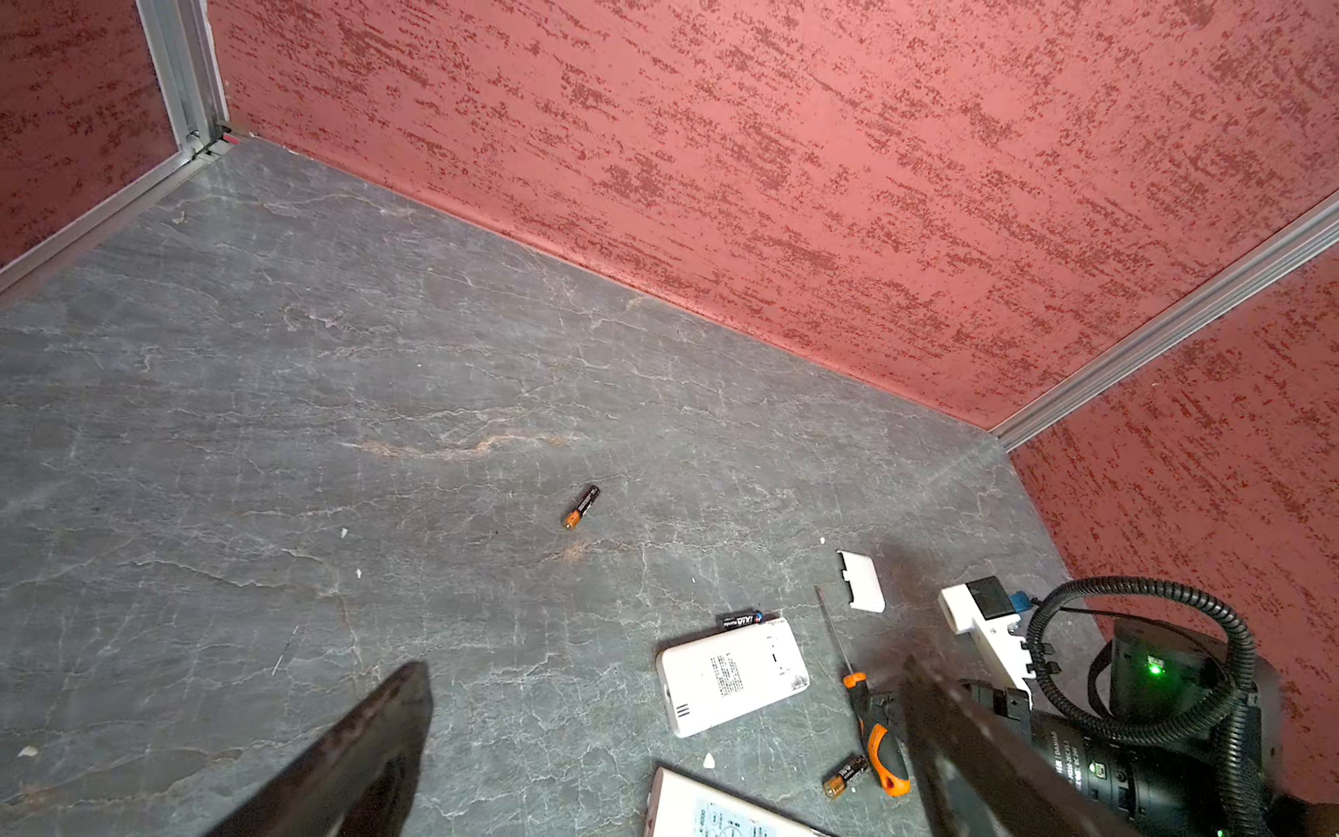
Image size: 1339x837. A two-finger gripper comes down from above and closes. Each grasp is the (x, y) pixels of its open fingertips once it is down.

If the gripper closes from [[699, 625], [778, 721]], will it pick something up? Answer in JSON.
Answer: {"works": true}

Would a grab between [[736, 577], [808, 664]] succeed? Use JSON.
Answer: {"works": false, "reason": "slips"}

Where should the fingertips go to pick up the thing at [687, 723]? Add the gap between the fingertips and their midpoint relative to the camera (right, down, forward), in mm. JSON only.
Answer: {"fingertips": [[713, 607], [752, 729]], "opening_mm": 85, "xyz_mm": [54, 185, 375]}

